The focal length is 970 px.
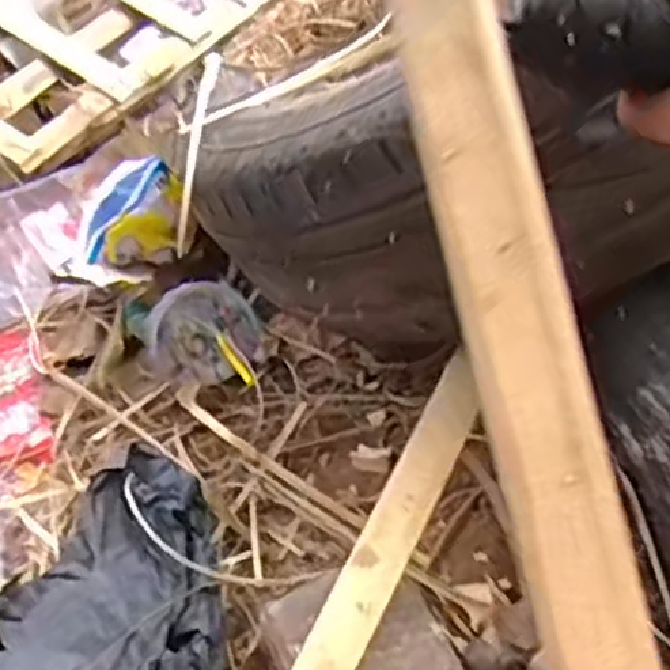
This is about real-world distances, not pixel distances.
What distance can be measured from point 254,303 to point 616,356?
0.337 metres

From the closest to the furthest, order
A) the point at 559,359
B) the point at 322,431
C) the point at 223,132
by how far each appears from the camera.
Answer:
1. the point at 559,359
2. the point at 223,132
3. the point at 322,431

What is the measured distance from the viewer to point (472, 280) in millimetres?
277

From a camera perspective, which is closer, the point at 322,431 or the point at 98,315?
the point at 322,431

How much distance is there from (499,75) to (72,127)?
2.382 ft

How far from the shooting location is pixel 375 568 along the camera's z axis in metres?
0.618

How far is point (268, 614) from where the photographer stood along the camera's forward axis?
24.44 inches

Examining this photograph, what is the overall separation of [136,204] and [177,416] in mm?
200

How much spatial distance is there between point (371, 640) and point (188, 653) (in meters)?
0.120

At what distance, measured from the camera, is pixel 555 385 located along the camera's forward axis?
270 mm

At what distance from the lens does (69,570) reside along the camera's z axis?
0.689 meters

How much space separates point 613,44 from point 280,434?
492 mm

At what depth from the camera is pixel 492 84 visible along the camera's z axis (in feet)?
0.922

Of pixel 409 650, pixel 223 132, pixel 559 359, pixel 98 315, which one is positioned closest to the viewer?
pixel 559 359

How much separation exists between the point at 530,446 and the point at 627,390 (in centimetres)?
39.1

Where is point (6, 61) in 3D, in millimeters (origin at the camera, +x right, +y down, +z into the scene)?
(-364, -303, 1065)

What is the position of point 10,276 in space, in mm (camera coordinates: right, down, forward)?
(-316, -57, 940)

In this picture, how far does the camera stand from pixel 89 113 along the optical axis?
0.936m

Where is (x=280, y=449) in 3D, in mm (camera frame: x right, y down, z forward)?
(-44, 91, 779)

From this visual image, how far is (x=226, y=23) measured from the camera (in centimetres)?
99.3

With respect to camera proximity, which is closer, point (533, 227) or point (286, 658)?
point (533, 227)

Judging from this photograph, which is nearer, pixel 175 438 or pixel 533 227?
pixel 533 227

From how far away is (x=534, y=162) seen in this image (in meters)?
0.276
